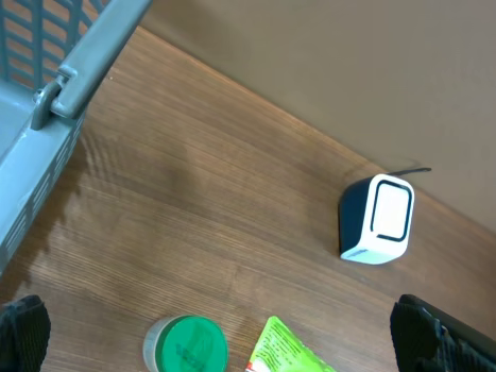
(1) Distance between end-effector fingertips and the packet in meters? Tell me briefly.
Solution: From the end effector fingertips to the packet it is 0.369 m.
